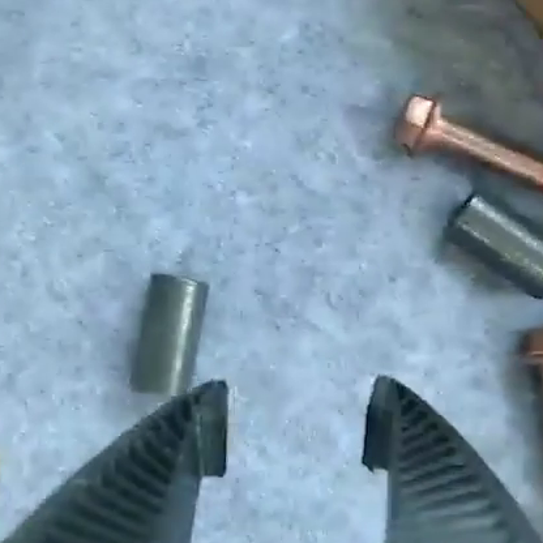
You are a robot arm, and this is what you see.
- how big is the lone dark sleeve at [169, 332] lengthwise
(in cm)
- Around 3.6 centimetres
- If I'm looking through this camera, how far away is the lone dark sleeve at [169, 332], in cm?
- Around 17.7 centimetres
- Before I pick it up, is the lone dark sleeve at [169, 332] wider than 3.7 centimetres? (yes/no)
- No
